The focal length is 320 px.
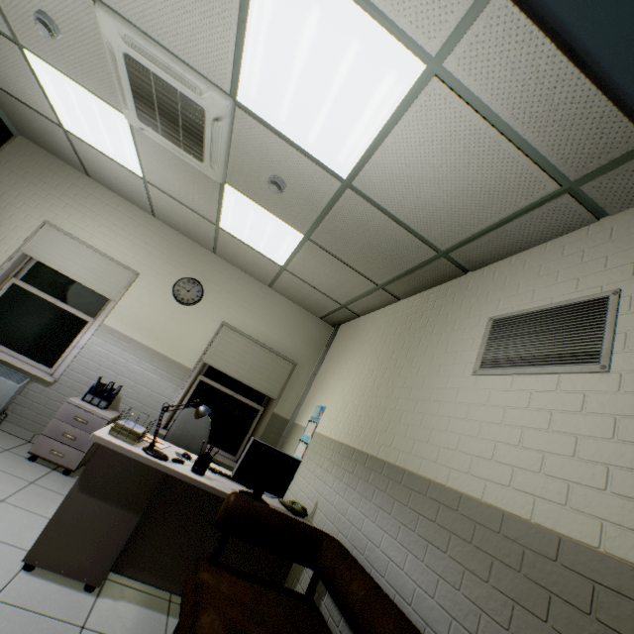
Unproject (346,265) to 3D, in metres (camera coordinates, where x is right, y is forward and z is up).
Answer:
(0.33, 3.55, 0.57)

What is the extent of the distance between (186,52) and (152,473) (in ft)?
9.63

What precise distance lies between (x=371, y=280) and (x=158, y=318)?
3113 mm

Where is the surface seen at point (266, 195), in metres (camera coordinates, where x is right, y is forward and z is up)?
(-0.49, 3.07, 1.18)

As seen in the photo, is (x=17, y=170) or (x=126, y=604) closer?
(x=126, y=604)

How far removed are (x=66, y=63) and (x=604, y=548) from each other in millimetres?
4626

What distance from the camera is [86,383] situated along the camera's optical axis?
4.14 metres

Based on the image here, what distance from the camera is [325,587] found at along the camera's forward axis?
2.21 meters

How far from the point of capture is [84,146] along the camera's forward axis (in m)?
3.85

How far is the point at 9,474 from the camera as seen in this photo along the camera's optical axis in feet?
9.75

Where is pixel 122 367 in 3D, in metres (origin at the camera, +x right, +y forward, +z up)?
(-2.65, 4.32, -0.68)

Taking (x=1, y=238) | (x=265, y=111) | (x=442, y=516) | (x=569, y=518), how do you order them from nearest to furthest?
(x=569, y=518) → (x=442, y=516) → (x=265, y=111) → (x=1, y=238)

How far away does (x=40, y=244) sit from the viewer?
4207mm

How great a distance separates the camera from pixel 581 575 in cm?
112

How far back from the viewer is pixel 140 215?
477 centimetres

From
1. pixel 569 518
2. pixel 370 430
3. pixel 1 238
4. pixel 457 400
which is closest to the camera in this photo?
pixel 569 518

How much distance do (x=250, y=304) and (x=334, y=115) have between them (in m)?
3.46

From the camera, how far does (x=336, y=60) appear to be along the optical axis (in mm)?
1737

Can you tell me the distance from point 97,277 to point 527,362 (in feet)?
16.4

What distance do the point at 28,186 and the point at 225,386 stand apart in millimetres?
3862

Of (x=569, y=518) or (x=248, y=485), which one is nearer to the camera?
(x=569, y=518)

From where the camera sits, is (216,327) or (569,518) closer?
(569,518)

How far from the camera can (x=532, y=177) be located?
5.94 ft
